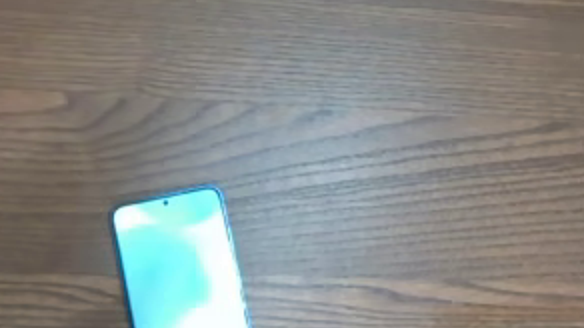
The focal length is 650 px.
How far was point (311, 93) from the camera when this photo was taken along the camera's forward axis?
1.551 ft

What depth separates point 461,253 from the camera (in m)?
0.479

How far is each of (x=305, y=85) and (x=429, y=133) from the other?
0.324 ft

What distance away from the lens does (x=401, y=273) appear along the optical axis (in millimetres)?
469

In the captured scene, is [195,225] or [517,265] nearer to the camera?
[195,225]

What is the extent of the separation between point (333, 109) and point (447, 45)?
104 millimetres

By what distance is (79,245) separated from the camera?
43.1 cm

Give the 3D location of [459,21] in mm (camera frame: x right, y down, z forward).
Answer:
(128, -111, 501)

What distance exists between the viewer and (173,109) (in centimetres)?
45.3

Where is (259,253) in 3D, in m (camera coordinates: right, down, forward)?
(-0.023, 0.061, 0.452)

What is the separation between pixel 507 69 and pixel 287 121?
178 millimetres

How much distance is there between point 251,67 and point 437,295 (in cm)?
21.0

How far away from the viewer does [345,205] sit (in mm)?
467

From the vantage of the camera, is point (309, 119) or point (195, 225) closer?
point (195, 225)

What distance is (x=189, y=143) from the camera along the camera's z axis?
0.452 meters

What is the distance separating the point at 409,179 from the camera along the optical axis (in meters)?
0.478

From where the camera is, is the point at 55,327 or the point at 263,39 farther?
the point at 263,39

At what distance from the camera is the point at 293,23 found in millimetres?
477

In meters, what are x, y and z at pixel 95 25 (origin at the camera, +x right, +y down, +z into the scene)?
(-0.140, -0.099, 0.450)

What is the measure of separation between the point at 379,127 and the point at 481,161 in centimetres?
8.1

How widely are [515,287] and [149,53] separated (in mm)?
313
